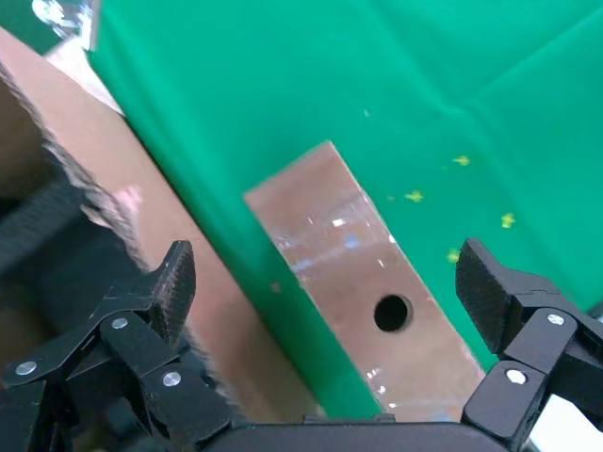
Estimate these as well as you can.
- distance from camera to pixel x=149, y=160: 418 mm
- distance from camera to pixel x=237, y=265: 440 mm
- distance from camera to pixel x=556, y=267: 452 mm
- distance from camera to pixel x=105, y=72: 425 mm
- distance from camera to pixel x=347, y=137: 439 mm
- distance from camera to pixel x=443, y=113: 440 mm
